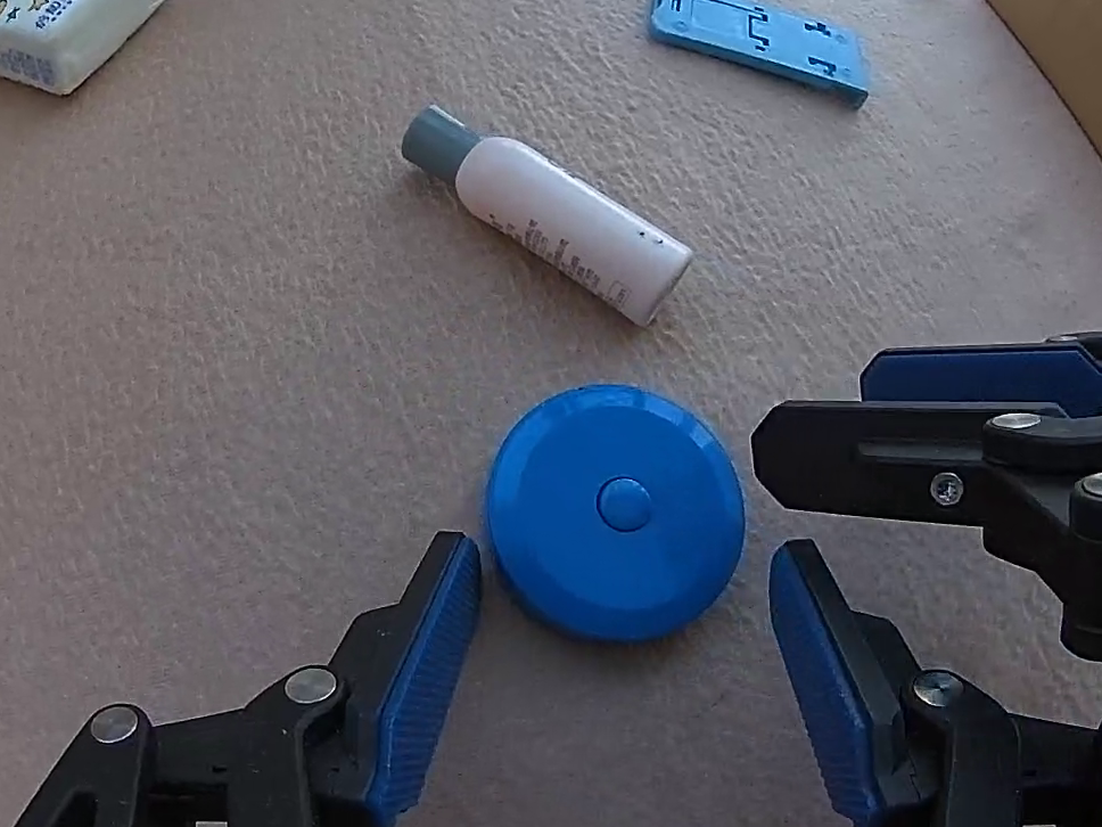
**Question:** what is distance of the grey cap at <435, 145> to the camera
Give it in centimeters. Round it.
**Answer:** 15

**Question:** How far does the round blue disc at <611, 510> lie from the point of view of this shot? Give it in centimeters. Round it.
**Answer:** 12

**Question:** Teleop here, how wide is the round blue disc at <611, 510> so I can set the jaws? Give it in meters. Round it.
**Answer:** 0.05

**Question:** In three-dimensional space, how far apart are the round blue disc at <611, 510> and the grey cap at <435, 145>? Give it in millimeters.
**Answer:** 89

